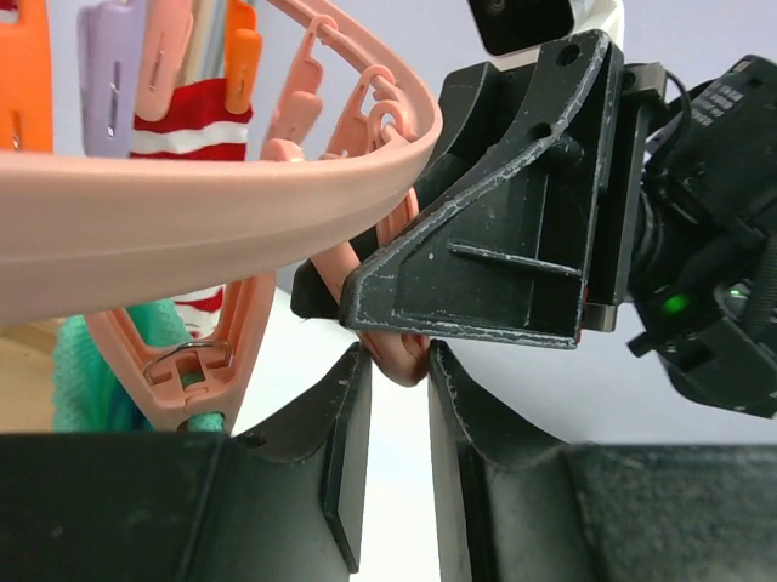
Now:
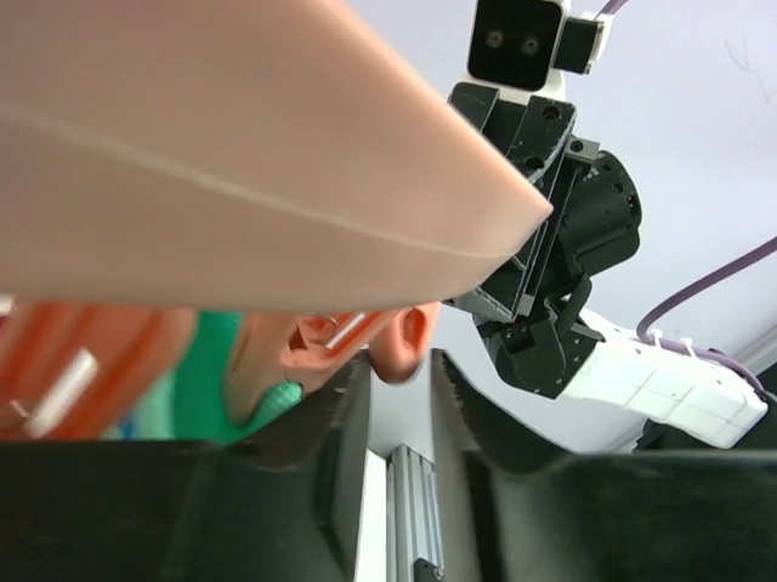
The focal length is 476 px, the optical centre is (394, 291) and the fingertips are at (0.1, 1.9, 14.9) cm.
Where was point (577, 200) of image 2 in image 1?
[715, 149]
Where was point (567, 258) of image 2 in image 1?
[731, 228]
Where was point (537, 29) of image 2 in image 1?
out of view
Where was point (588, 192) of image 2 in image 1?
[733, 130]
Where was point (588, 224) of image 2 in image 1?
[745, 174]
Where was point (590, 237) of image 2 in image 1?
[759, 188]
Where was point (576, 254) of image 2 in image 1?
[743, 217]
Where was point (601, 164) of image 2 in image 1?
[744, 80]
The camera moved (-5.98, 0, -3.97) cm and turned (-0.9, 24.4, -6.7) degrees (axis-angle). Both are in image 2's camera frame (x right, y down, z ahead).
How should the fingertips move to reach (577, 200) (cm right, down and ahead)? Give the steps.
In image 1: (715, 149)
Lens distortion: small
With the camera's turn undone = (715, 149) rotated by (0.9, -24.4, 6.7) degrees = (487, 186)
Shift in x = 487 - 577 = -90 px
Pixels from centre = 487 - 394 = 93 px
Depth = (focal length * move right - pixels from centre * move ahead) / shift = (476 * (-5.98) - 93 * (-3.97)) / (-90) = (-2846.48 - (-369.21)) / (-90) = -2477.27 / (-90) = 27.5 cm
Right of the camera = (x - centre x) * depth / focal length = (577 - 394) * 27.5 / 476 = 10.6 cm
Down from the camera = (y - centre y) * depth / focal length = (200 - 291) * 27.5 / 476 = -5.3 cm
Offset = (right, down, depth) - fingertips = (10.6, -5.3, 27.5) - (0.1, 1.9, 14.9) = (10.5, -7.2, 12.6) cm
Between the fingers? no
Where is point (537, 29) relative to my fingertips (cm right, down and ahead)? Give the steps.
In image 1: out of view, so can't triangulate
Depth: about 22.4 cm
Right of the camera: about 6.8 cm
Down from the camera: about -12.5 cm
Offset = (right, down, depth) - fingertips = (6.8, -12.5, 22.4) - (0.1, 1.9, 14.9) = (6.7, -14.4, 7.5) cm
Between the fingers? no
